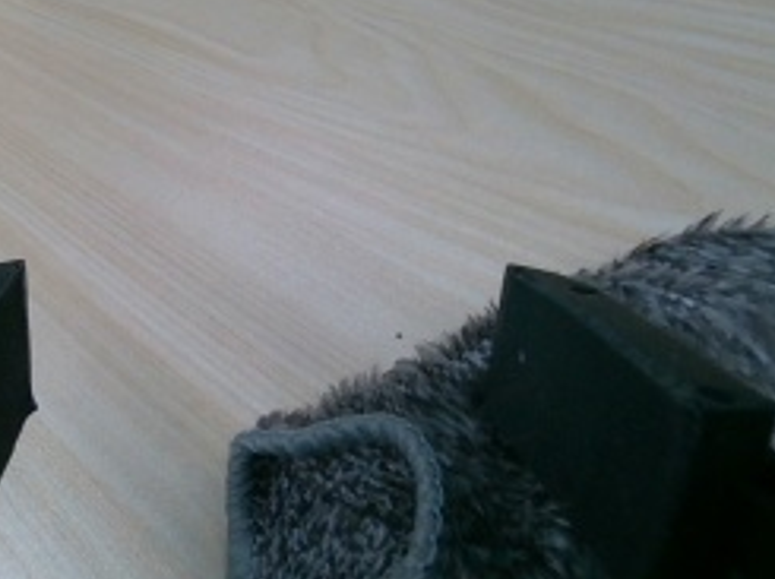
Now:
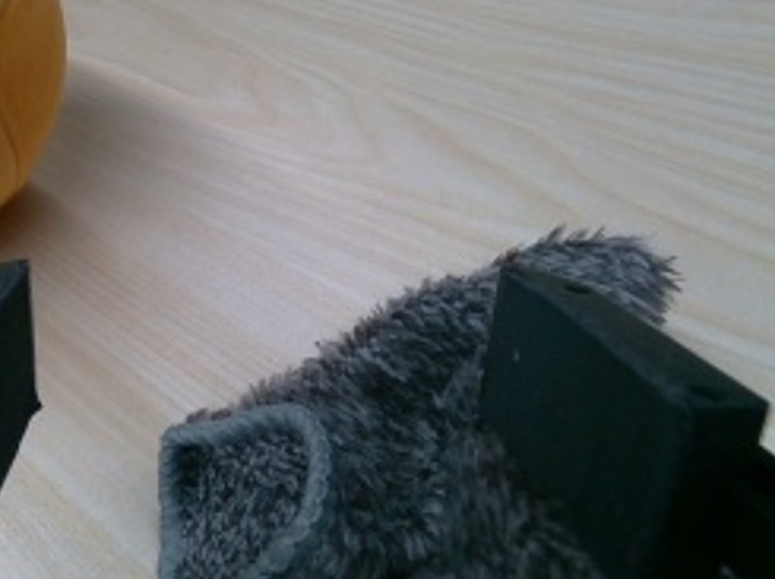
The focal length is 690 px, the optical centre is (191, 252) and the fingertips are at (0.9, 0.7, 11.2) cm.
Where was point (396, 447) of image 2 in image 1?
[506, 465]
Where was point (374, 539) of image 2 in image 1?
out of view
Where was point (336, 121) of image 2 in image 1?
[412, 85]
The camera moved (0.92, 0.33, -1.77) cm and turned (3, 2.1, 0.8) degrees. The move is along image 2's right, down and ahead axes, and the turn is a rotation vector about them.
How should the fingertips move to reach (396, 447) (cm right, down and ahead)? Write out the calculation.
Match in image 1: (506, 465)
Lens distortion: small
With the camera's turn undone = (506, 465) rotated by (-3, -2.1, -0.8) degrees = (484, 497)
Shift in x = 484 − 396 = 88 px
Pixels from centre = 484 − 191 = 293 px
Depth = (focal length × move right − pixels from centre × move ahead) ÷ shift = (690 × 0.92 − 293 × (-1.77)) ÷ 88 = (634.8 − (-518.61)) ÷ 88 = 1153.41 ÷ 88 = 13.1 cm
Right of the camera = (x − centre x) × depth ÷ focal length = (396 − 191) × 13.1 ÷ 690 = 3.9 cm
Down from the camera = (y − centre y) × depth ÷ focal length = (447 − 252) × 13.1 ÷ 690 = 3.7 cm
From the fingertips = (right, down, depth) − fingertips = (3.9, 3.7, 13.1) − (0.9, 0.7, 11.2) = (3.0, 3.0, 1.9) cm
Between the fingers? no
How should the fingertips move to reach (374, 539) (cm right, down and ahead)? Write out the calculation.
Match in image 1: out of view, so can't triangulate
Estimated depth ≈ 11.1 cm
Right of the camera = (x − centre x) × depth ÷ focal length = (374 − 191) × 11.1 ÷ 690 = 2.9 cm
Down from the camera = (y − centre y) × depth ÷ focal length = (539 − 252) × 11.1 ÷ 690 = 4.6 cm
From the fingertips = (right, down, depth) − fingertips = (2.9, 4.6, 11.1) − (0.9, 0.7, 11.2) = (2.0, 3.9, -0.1) cm
Between the fingers? no
